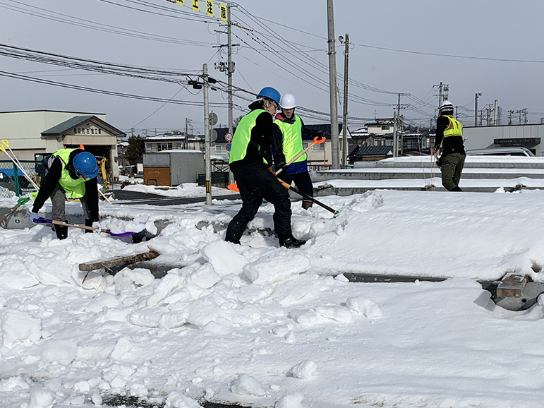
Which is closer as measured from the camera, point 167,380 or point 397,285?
point 167,380

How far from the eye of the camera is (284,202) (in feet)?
17.1

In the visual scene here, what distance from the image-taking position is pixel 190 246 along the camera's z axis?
5.70m

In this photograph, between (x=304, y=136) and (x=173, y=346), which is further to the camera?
(x=304, y=136)

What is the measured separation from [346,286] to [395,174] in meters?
7.38

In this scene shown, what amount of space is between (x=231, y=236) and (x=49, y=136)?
132 feet

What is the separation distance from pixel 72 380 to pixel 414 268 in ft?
9.25

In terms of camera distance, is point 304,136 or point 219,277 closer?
point 219,277

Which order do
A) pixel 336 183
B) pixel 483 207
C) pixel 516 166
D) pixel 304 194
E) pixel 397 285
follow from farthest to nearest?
pixel 516 166, pixel 336 183, pixel 304 194, pixel 483 207, pixel 397 285

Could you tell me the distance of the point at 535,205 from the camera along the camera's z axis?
500cm

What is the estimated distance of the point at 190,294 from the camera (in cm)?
409

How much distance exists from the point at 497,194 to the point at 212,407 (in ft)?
13.7

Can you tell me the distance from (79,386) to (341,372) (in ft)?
4.85

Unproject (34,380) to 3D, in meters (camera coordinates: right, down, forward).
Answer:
(-1.40, 1.04, 3.09)

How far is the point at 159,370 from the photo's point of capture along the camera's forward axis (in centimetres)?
317

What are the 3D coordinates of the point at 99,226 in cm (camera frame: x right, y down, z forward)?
(-208, 27, 635)

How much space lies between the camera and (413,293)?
4.01 meters

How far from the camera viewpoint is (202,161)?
39.1 m

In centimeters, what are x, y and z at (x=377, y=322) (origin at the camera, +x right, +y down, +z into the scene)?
(70, 79, 359)

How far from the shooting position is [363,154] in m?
59.3

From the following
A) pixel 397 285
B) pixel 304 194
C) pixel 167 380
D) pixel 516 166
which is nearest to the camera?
pixel 167 380

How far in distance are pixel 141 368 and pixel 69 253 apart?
227 cm

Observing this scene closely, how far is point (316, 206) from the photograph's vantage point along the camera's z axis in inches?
254
